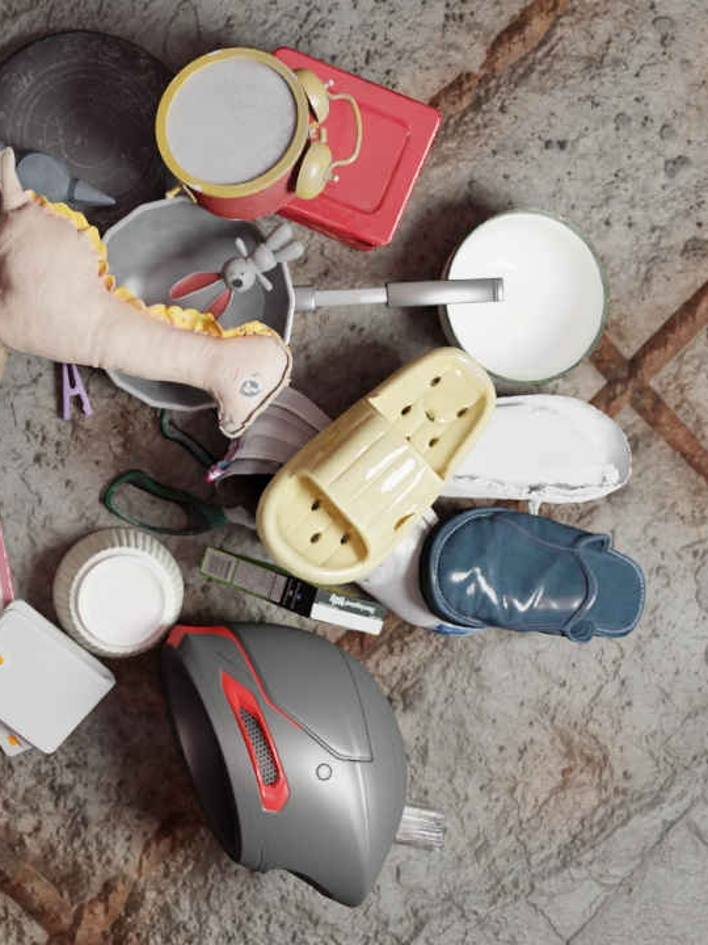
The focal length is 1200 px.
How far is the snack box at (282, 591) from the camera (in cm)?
100.3
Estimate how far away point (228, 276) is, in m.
0.961
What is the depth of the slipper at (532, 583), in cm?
104.6
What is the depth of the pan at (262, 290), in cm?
101.9
